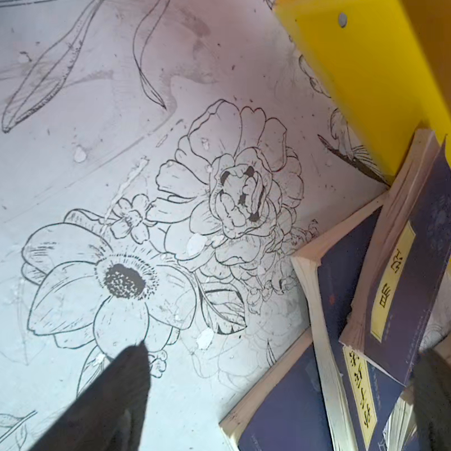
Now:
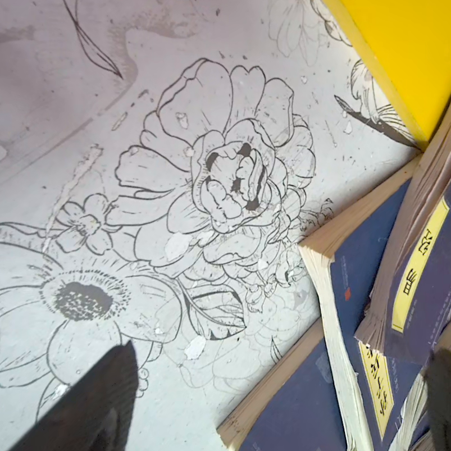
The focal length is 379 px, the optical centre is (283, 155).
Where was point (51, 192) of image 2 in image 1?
[111, 189]
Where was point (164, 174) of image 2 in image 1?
[190, 184]
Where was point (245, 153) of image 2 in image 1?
[250, 174]
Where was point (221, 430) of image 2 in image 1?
[223, 424]
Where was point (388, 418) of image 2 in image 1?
[373, 433]
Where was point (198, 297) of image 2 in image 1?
[209, 292]
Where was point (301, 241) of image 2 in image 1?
[292, 253]
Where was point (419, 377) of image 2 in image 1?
[400, 399]
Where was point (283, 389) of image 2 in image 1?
[277, 388]
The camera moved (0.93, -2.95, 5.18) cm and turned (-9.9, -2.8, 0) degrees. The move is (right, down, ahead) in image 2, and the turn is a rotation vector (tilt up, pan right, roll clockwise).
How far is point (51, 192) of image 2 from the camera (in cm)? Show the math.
Same point in image 1: (111, 189)
Lens distortion: small
Without the rotation = (111, 189) rotated by (9.9, 2.8, 0) degrees = (133, 123)
Parallax in x = 133 - 51 = 82 px
Pixels from centre = 133 - 283 = -150 px
Depth = (focal length × move right - pixels from centre × move ahead) / parallax = (379 × 0.93 - (-150) × 5.18) / 82 = (352.47 - (-777)) / 82 = 1129.47 / 82 = 13.8 cm
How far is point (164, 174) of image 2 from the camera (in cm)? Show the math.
Same point in image 1: (190, 184)
Lens distortion: small
Without the rotation = (190, 184) rotated by (9.9, 2.8, 0) degrees = (209, 118)
Parallax in y = 118 - 174 = -56 px
Pixels from centre = 118 - 155 = -37 px
Depth = (focal length × move down - pixels from centre × move ahead) / parallax = (379 × (-2.95) - (-37) × 5.18) / (-56) = (-1118.05 - (-191.66)) / (-56) = -926.39 / (-56) = 16.5 cm
